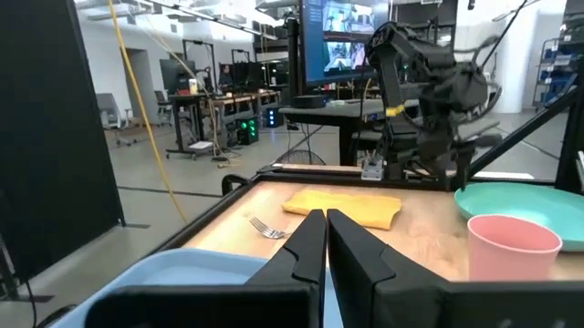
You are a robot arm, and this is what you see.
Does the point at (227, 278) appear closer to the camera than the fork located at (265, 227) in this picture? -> Yes
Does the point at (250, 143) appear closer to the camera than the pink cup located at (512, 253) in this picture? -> No
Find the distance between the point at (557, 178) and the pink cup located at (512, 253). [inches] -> 21.7 in
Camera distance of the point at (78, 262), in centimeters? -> 213.2 cm
